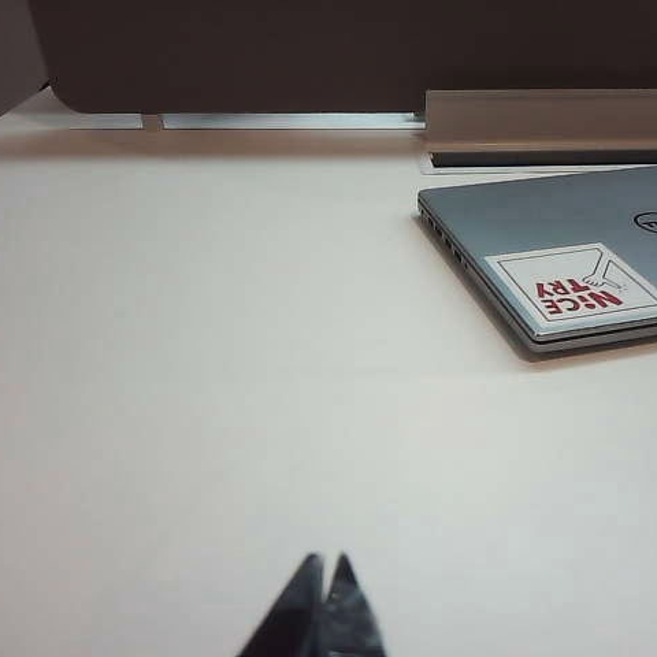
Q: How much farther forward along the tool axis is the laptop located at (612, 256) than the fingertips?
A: 13.6 inches
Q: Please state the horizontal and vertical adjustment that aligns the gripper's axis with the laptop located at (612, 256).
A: Right by 6.4 inches / down by 3.4 inches
